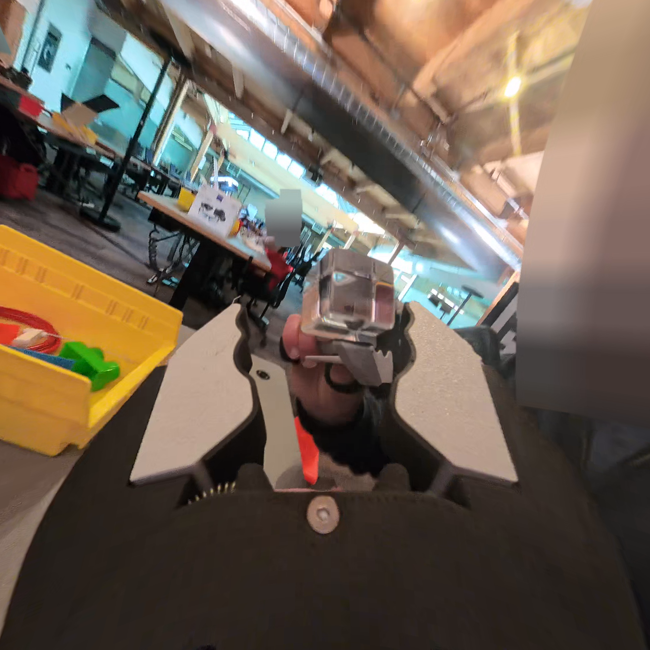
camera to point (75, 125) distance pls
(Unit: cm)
260.6 cm

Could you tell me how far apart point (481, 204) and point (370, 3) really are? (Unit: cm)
273.0 cm

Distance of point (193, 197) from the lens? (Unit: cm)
188.9 cm

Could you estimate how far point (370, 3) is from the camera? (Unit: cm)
280.3 cm

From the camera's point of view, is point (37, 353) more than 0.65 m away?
no

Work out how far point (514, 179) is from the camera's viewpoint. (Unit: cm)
386.0 cm

